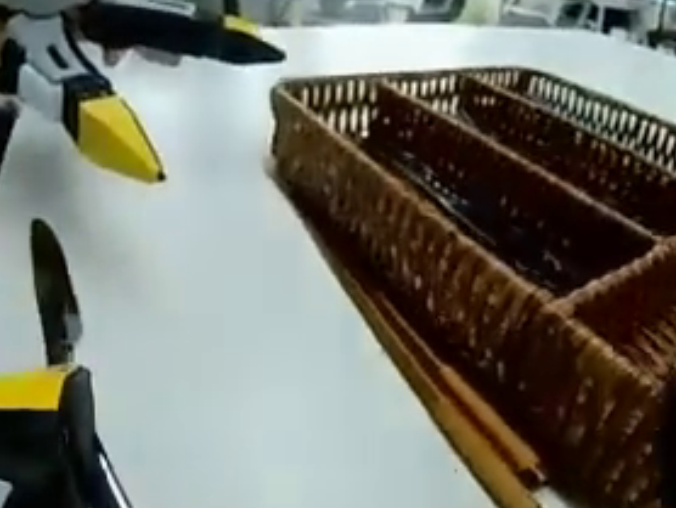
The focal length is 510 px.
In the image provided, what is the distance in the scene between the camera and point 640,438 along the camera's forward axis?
0.120 m

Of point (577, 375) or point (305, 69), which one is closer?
point (577, 375)

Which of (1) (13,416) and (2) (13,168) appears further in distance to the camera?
(2) (13,168)

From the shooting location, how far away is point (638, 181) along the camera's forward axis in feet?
0.898

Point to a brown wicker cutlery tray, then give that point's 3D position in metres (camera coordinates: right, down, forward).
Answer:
[631, 390], at (0.078, 0.041, 0.122)

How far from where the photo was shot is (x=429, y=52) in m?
0.690

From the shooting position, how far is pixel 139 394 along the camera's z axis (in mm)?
176

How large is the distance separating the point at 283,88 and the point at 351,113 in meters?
0.064

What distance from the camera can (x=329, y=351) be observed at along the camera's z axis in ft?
0.670

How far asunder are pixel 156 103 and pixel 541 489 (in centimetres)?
42.9

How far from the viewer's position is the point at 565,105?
40.2 cm

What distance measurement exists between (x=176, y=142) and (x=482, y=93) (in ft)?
0.789

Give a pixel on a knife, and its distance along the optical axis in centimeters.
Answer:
(54, 302), 20.8 centimeters

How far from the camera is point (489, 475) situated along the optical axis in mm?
149

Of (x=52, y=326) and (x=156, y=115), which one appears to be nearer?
(x=52, y=326)

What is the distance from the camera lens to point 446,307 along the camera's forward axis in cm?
19.5

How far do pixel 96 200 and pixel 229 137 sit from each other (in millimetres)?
127

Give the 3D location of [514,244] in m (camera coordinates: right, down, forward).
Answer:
(0.092, -0.003, 0.260)

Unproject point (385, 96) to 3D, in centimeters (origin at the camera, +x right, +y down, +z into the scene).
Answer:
(3.4, -11.3, 35.6)
